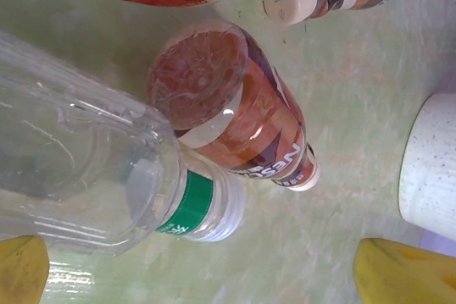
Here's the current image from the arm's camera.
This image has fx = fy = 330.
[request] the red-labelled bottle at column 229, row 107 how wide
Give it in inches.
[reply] That'd be about 2.0 inches.
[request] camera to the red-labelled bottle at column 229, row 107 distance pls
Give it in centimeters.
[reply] Estimated at 13.4 centimeters.
